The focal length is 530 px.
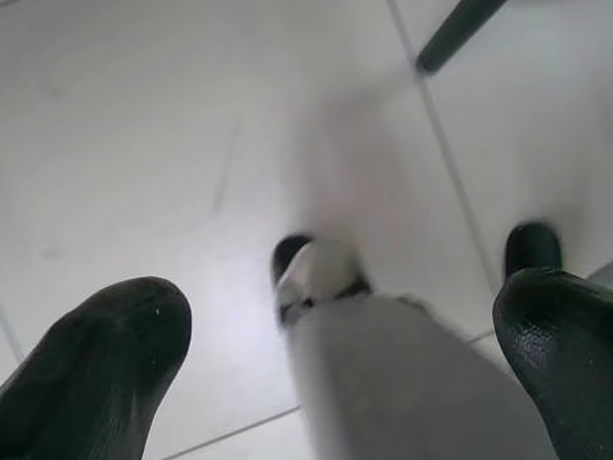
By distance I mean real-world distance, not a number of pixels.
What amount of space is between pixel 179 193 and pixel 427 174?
0.972ft

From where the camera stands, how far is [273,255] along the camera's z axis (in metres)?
0.626

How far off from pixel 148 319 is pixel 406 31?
0.612 meters

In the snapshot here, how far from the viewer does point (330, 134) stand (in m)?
0.622

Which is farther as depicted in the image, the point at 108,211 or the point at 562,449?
the point at 108,211

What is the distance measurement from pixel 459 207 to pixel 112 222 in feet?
1.361

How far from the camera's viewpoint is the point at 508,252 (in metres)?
0.642

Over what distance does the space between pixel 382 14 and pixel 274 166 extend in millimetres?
218

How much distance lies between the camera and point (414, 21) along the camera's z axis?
2.050 ft

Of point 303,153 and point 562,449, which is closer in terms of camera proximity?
point 562,449

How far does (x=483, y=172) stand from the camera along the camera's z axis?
25.11 inches

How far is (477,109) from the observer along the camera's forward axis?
24.83 inches

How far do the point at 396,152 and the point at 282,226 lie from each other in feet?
0.532

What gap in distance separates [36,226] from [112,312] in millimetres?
603

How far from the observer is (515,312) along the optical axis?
0.094 metres

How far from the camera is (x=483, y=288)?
25.08 inches

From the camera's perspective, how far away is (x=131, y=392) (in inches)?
2.92

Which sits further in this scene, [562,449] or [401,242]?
[401,242]

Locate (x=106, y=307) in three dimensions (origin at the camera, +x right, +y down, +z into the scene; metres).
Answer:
(-0.032, 0.012, 0.081)

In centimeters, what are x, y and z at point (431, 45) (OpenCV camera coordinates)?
(13.8, -20.3, 58.8)

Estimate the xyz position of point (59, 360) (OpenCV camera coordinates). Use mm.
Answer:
(-32, 17, 67)
